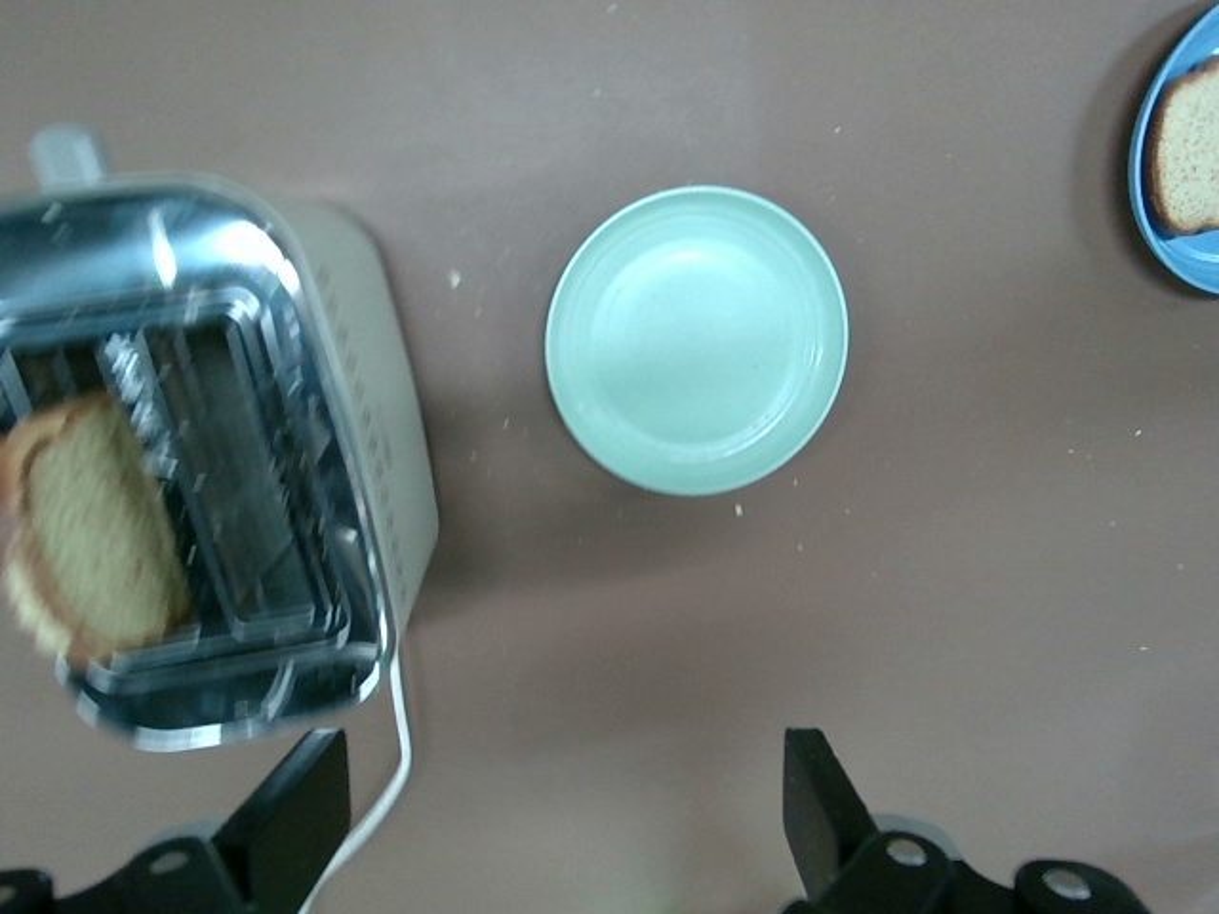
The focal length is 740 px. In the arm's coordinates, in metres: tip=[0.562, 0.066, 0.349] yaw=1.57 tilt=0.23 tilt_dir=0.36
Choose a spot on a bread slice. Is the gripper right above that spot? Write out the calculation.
Bread slice: at (96, 579)
Going straight down, the gripper lands at: (556, 407)
Gap right in the picture: about -0.190 m
Gap up in the picture: about -0.021 m
Picture right, in the arm's axes = (cos(yaw), sin(yaw)) = (cos(1.57), sin(1.57)) = (0.001, 1.000)
Picture up, in the arm's axes = (-sin(yaw), cos(yaw)) = (-1.000, 0.001)
Move = gap right * picture right + gap up * picture up = -0.190 * (0.001, 1.000) + (-0.021) * (-1.000, 0.001) = (0.021, -0.190) m
Target = tip + move = (0.562, 0.066) + (0.021, -0.190) = (0.583, -0.124) m
Distance to move = sqrt(0.021^2 + (-0.190)^2) = 0.191 m
Lined up (within 0.02 m)? 0.191 >= 0.02, so no
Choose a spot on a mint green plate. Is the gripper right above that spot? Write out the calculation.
Mint green plate: at (696, 328)
Going straight down, the gripper lands at: (556, 407)
Gap right in the picture: about 0.095 m
Gap up in the picture: about 0.046 m
Picture right, in the arm's axes = (cos(yaw), sin(yaw)) = (cos(1.57), sin(1.57)) = (0.001, 1.000)
Picture up, in the arm's axes = (-sin(yaw), cos(yaw)) = (-1.000, 0.001)
Move = gap right * picture right + gap up * picture up = 0.095 * (0.001, 1.000) + 0.046 * (-1.000, 0.001) = (-0.046, 0.095) m
Target = tip + move = (0.562, 0.066) + (-0.046, 0.095) = (0.516, 0.161) m
Distance to move = sqrt((-0.046)^2 + 0.095^2) = 0.106 m
Lined up (within 0.02 m)? 0.106 >= 0.02, so no
